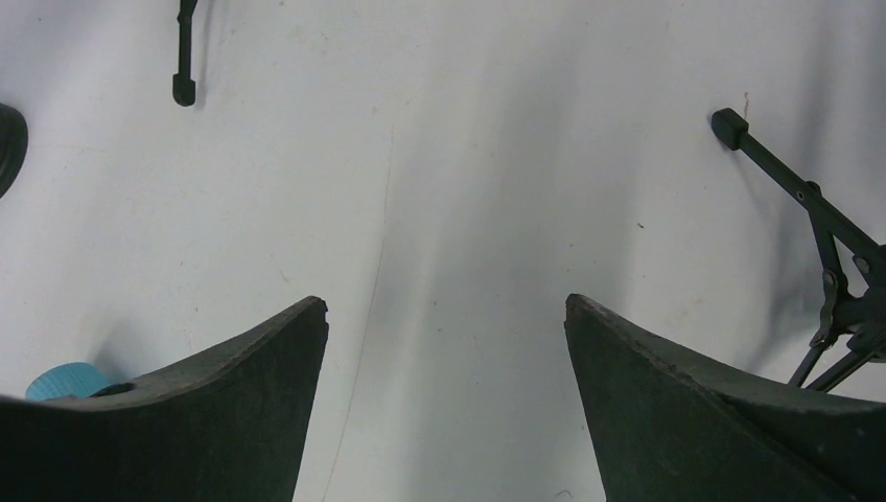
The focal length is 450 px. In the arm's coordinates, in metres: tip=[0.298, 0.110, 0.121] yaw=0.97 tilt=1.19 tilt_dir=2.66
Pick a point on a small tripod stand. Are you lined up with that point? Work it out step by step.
Small tripod stand: at (859, 314)
Going straight down, the gripper lands at: (502, 337)
Error right in the image ≈ 0.151 m
Error up in the image ≈ 0.002 m
Image right, in the arm's axes = (cos(yaw), sin(yaw)) = (cos(0.97), sin(0.97)) = (0.565, 0.825)
Image up, in the arm's axes = (-sin(yaw), cos(yaw)) = (-0.825, 0.565)
Move = error right · image right + error up · image up = 0.151 · (0.565, 0.825) + 0.002 · (-0.825, 0.565) = (0.084, 0.126) m
Goal = tip + move = (0.298, 0.110) + (0.084, 0.126) = (0.382, 0.236) m
Length of the move = √(0.084² + 0.126²) = 0.151 m
Lined up (within 0.02 m)? 0.151 ≥ 0.02, so no
